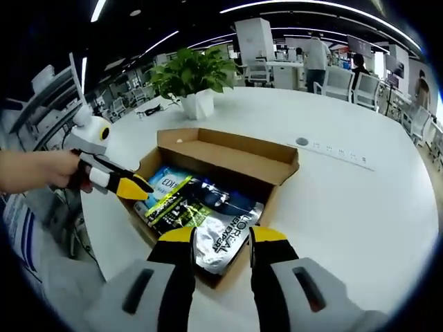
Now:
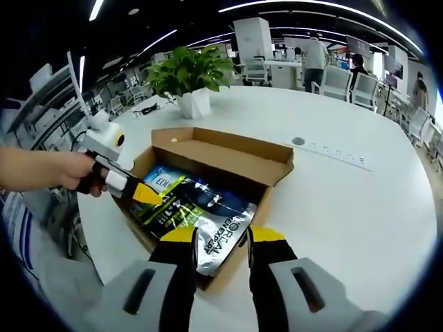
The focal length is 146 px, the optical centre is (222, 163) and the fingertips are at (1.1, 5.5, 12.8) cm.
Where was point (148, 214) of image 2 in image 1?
[155, 214]
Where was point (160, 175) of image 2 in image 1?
[166, 175]
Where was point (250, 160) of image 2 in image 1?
[256, 160]
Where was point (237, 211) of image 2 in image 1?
[244, 210]
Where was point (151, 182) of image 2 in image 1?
[156, 183]
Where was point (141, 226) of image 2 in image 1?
[148, 226]
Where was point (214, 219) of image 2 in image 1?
[221, 218]
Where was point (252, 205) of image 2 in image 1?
[260, 204]
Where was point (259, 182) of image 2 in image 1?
[266, 181]
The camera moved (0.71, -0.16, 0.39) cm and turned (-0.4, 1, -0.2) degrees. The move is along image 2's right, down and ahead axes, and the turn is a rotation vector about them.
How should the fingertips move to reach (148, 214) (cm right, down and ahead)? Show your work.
In image 1: (155, 214)
Lens distortion: too large to triangulate
Depth ~ 21.1 cm
Right of the camera ~ -12.3 cm
Down from the camera ~ 8.6 cm
Offset = (right, down, depth) - fingertips = (-12.3, 8.6, 21.1) - (1.1, 5.5, 12.8) = (-13.4, 3.1, 8.3) cm
Would the fingertips close on that exact spot? no
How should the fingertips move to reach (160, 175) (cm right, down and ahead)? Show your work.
In image 1: (166, 175)
Lens distortion: small
With the camera's turn undone = (166, 175) rotated by (0.4, -1, 0.2) degrees = (163, 174)
Disparity in x = 163 - 160 = 3 px, too small to triangulate
Depth ~ 32.8 cm
Right of the camera ~ -14.9 cm
Down from the camera ~ 2.9 cm
Offset = (right, down, depth) - fingertips = (-14.9, 2.9, 32.8) - (1.1, 5.5, 12.8) = (-16.0, -2.6, 20.0) cm
Would the fingertips close on that exact spot? no
